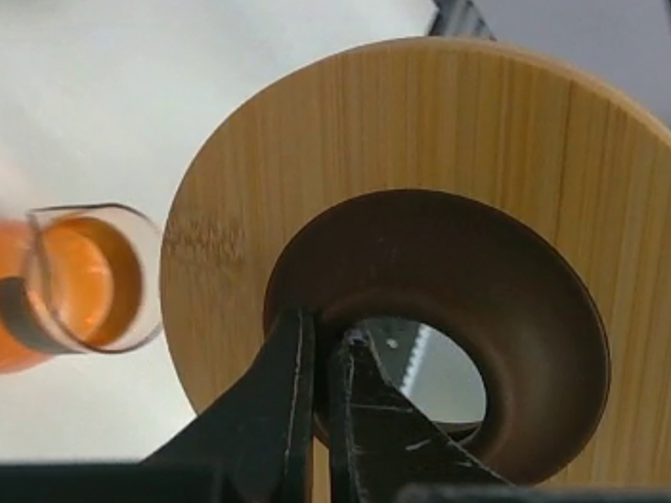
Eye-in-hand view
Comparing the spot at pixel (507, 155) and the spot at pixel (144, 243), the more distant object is the spot at pixel (144, 243).
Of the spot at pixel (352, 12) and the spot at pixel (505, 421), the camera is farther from the spot at pixel (352, 12).
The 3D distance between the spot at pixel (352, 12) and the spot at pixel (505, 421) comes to 0.647 m.
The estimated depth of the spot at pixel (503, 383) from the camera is 0.137 m.
